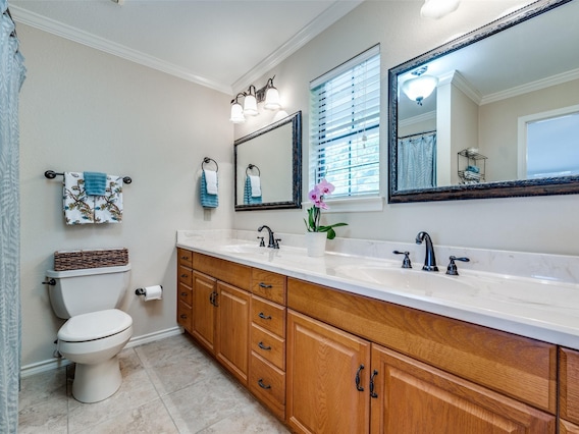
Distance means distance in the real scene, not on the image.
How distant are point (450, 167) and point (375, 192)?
42cm

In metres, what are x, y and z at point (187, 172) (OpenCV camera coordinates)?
(-0.95, -0.42, 2.54)

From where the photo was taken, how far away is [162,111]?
2.41 metres

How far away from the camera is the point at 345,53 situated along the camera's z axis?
1680 mm

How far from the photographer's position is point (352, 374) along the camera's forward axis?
0.96 m

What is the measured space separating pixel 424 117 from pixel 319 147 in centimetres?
78

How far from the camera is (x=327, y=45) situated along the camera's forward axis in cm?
181

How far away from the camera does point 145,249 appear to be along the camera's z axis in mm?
2327

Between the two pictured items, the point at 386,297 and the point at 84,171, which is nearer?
the point at 386,297

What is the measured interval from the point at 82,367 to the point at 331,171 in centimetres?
196

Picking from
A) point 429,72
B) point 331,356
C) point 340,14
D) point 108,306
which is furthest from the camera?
point 108,306

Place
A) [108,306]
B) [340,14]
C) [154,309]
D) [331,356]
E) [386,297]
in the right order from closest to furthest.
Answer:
[386,297] → [331,356] → [340,14] → [108,306] → [154,309]

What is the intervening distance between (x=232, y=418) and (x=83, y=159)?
2059 mm

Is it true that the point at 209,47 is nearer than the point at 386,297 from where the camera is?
No

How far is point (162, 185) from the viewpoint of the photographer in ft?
7.91

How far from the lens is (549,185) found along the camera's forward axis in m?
0.93

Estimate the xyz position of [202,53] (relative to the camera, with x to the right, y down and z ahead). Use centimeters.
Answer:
(-71, -135, 224)

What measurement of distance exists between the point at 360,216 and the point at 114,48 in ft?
7.67

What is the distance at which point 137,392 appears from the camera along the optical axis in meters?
1.68

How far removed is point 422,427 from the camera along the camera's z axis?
761 mm

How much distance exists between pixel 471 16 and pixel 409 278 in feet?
3.92

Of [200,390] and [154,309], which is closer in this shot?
[200,390]

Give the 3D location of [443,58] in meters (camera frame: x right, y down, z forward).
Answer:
(0.74, -0.75, 1.22)
